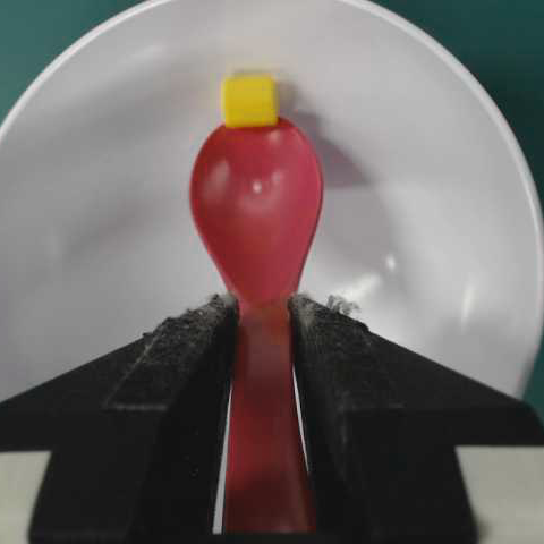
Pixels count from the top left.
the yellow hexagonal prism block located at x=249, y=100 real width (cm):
1.5
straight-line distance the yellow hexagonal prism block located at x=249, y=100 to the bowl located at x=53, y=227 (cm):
7.0
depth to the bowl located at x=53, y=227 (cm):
21.8
